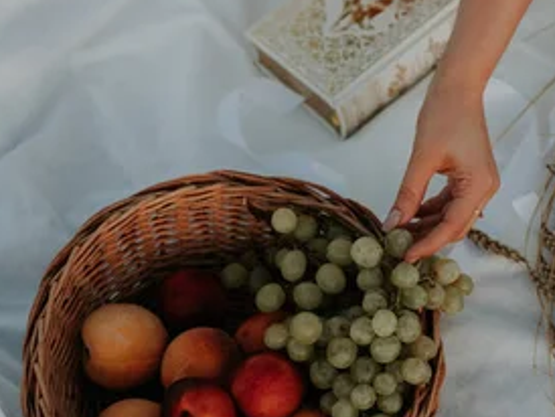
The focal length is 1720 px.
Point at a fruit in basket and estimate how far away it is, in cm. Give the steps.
Position in the image: (122, 345)
Opposite edges: (102, 385), (142, 306)
Apparent span = √((142 - 102)² + (385 - 306)²) = 89 px
Actual span ≈ 6.9 cm
Distance from the camera = focal length × actual span / apparent span = 1720 × 6.9 / 89 = 133.3 cm
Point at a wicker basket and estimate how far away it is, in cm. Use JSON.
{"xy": [128, 274], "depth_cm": 140.5}
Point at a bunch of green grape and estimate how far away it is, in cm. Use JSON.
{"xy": [351, 322], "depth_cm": 127.9}
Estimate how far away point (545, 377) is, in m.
1.430
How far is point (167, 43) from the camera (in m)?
1.618
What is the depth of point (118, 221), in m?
1.353
